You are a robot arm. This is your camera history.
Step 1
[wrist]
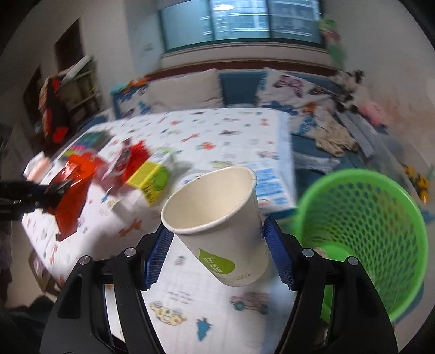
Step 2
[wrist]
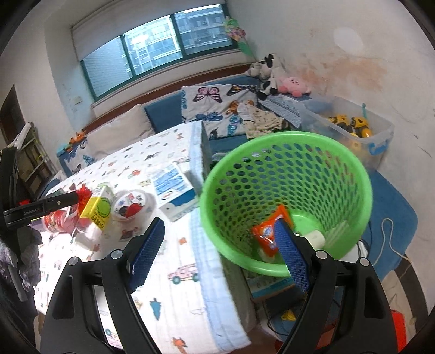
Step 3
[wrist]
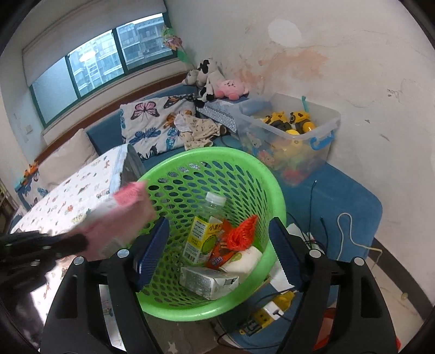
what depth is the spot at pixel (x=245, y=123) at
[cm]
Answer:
68.6 cm
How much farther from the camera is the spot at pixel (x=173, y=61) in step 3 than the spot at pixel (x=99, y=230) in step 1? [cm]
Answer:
136.5 cm
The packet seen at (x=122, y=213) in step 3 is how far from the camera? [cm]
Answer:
15.1 cm
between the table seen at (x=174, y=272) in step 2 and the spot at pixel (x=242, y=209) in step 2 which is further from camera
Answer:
the spot at pixel (x=242, y=209) in step 2
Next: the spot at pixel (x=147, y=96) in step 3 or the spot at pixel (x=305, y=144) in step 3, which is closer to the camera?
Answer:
the spot at pixel (x=305, y=144) in step 3
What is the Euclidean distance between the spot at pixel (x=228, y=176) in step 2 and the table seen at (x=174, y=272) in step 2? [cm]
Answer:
20.2 cm
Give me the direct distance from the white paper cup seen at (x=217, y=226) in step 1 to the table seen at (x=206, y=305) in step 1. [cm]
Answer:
14.9 cm
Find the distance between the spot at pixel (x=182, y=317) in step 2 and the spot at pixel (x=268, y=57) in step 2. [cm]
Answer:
138.9 cm
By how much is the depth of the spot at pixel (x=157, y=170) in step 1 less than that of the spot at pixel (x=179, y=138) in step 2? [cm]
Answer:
26.6 cm
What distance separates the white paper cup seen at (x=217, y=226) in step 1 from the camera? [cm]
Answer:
8.2 cm
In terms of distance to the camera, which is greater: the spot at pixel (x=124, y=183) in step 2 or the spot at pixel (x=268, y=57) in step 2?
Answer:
the spot at pixel (x=268, y=57) in step 2
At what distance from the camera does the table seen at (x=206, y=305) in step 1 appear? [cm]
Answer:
15.6 cm
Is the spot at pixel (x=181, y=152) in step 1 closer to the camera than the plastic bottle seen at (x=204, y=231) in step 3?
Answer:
nope
